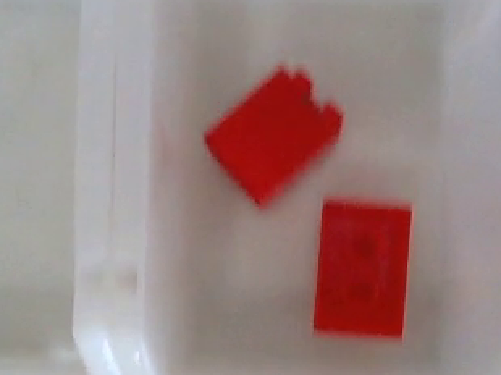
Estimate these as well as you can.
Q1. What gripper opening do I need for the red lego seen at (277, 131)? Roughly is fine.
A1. 0.04 meters

